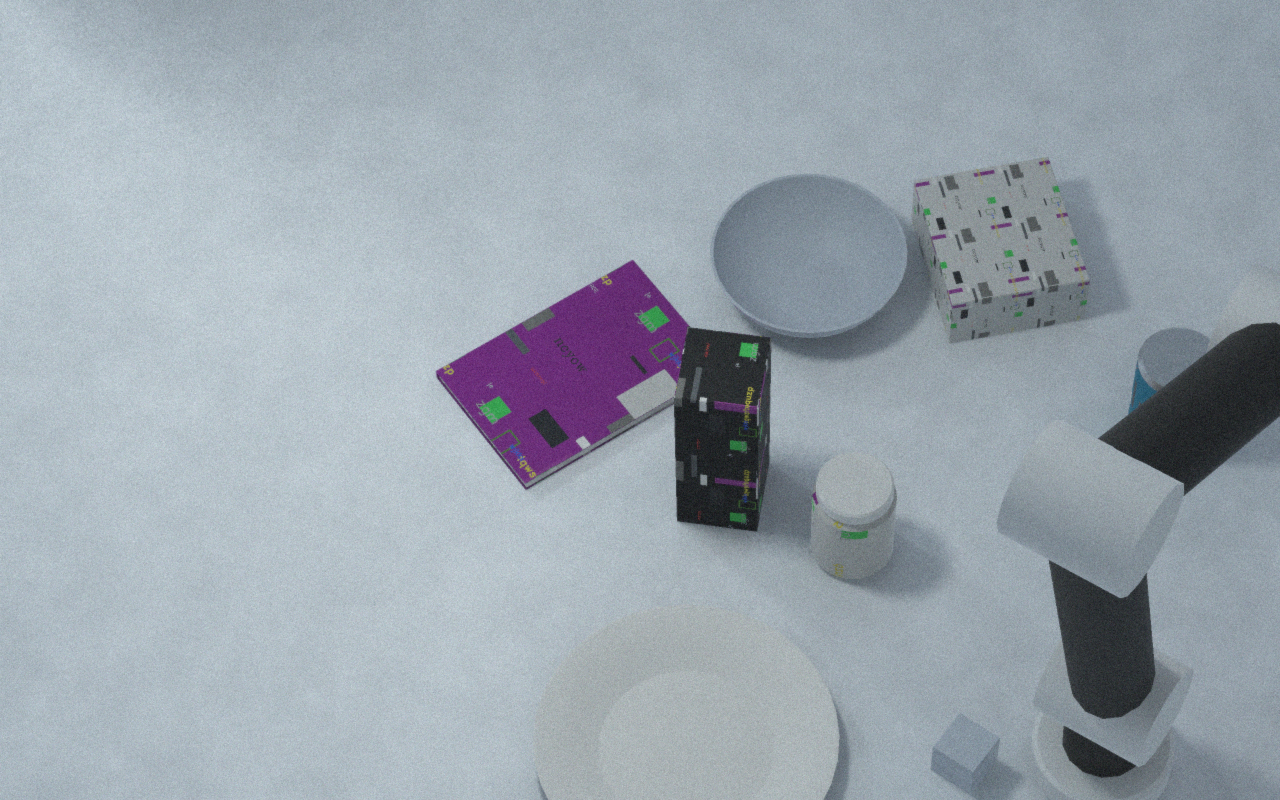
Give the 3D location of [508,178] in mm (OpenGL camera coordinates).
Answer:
(-124, 208, -3264)

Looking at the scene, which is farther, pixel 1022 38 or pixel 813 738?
pixel 1022 38

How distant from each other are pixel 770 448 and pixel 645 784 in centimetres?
35.4

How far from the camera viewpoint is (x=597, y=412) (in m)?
3.102

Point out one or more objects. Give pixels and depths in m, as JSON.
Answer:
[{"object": "jar", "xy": [853, 515], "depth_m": 2.927}, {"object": "box", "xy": [722, 428], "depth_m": 2.913}]

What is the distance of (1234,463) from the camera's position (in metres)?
3.070

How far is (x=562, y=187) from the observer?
3.257m

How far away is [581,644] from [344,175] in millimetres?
572

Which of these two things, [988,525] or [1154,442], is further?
[988,525]

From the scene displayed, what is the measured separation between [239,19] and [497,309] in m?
0.436

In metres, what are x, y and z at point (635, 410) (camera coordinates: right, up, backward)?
(-0.004, -0.009, -3.102)

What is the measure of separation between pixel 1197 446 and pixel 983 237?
0.728 metres

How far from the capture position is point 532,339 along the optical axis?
314.7 centimetres

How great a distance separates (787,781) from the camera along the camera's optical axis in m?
2.895

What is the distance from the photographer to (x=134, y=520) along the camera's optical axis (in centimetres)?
306.3

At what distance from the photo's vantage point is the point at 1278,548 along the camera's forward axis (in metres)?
3.021

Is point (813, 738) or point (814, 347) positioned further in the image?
point (814, 347)

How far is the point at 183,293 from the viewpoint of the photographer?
125.93 inches
